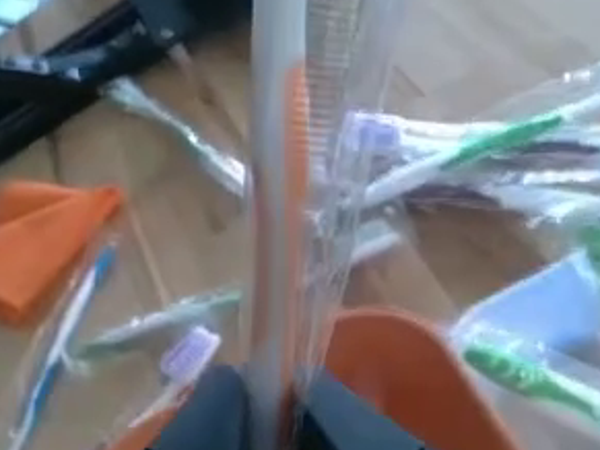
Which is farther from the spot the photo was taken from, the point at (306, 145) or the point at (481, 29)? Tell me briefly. The point at (481, 29), by depth.
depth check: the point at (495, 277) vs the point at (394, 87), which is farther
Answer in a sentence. The point at (394, 87) is further away.
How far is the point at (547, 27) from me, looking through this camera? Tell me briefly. 39.4 cm, roughly.
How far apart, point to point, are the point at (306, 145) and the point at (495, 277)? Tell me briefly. Just about 25.3 cm.
